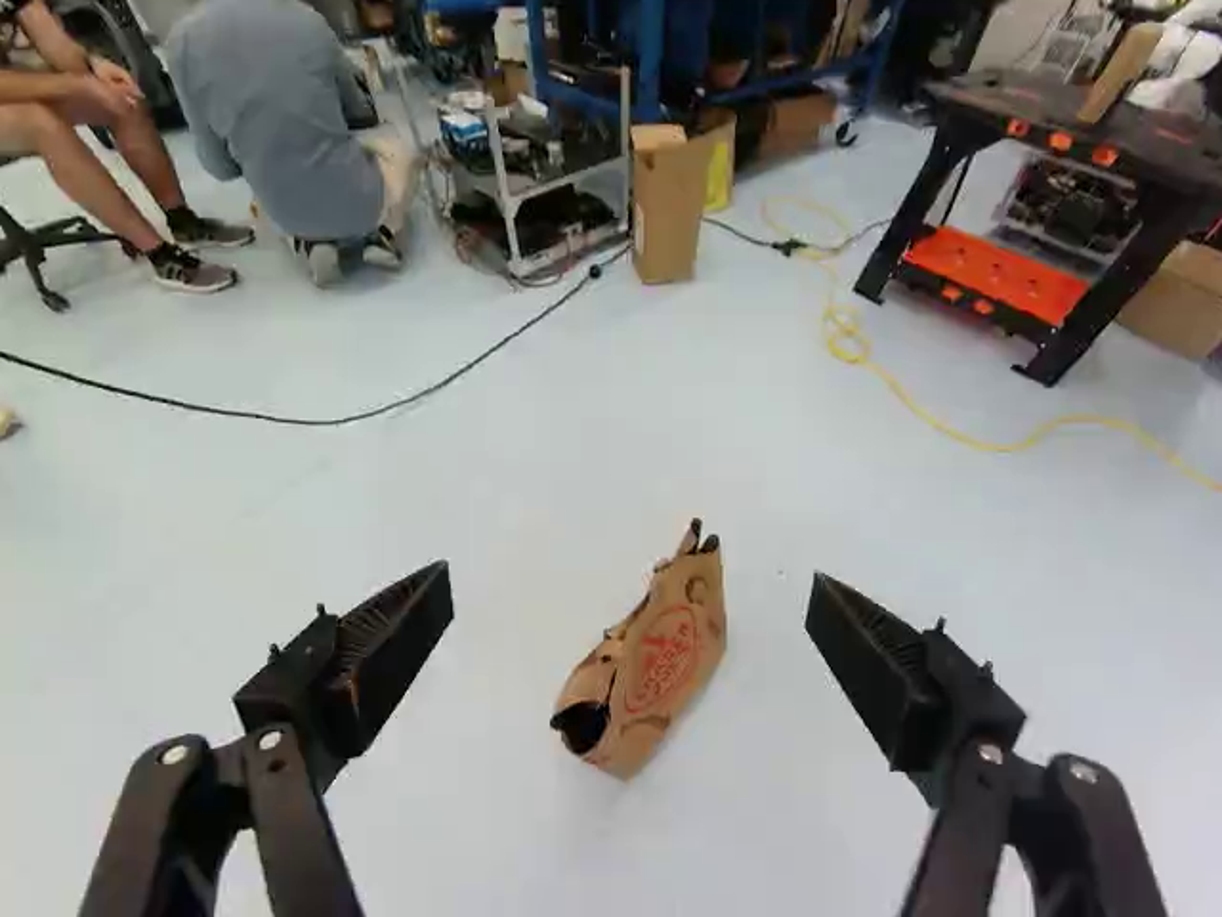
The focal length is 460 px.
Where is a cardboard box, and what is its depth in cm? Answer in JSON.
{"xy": [669, 199], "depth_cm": 149.1}
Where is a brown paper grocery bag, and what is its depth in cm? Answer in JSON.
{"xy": [661, 669], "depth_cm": 73.9}
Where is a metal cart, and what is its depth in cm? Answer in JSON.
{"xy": [552, 184], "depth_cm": 148.0}
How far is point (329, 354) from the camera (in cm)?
140.4
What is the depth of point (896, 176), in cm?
245.2
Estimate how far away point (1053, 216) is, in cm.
183.8
